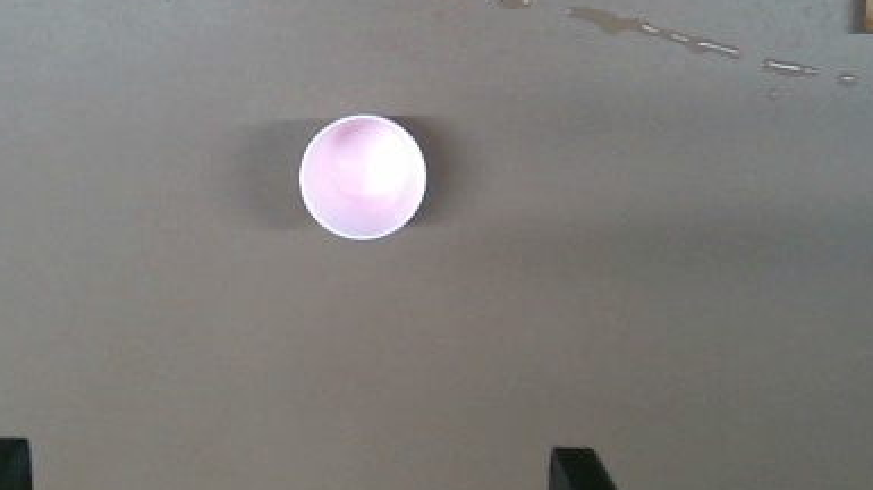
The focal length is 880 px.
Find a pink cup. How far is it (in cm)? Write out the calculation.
Position in the image: (363, 171)
Edge pixels: (300, 178), (425, 178)
Apparent size = 425 - 300 = 125 px
True size: about 8.3 cm
Distance from the camera = focal length * true size / apparent size = 880 * 8.3 / 125 = 58.4 cm
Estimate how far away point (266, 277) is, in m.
0.632
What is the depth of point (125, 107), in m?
0.616
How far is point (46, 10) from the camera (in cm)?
60.6
